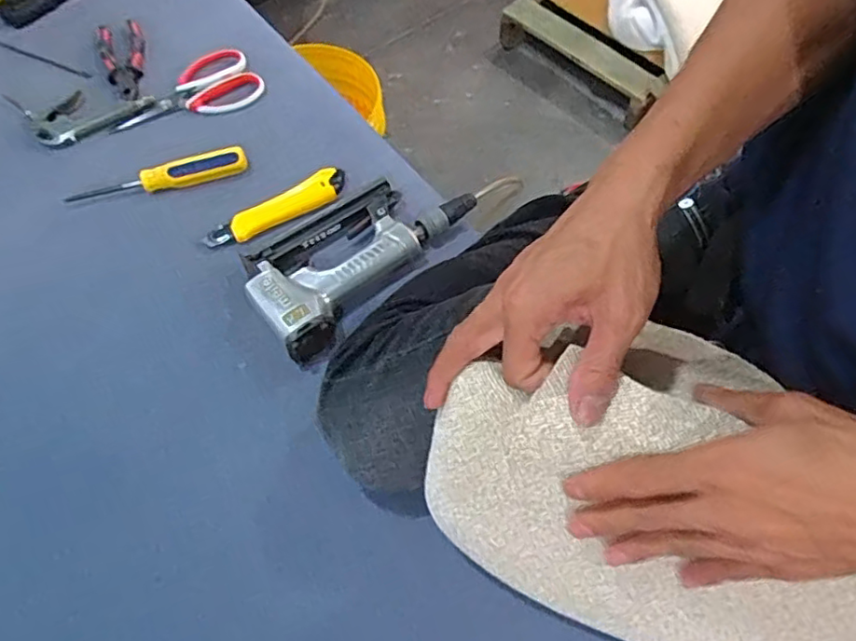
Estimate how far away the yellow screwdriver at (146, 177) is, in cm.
67.2
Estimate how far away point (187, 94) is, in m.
0.734
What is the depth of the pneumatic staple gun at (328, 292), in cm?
61.4
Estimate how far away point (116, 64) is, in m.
0.764
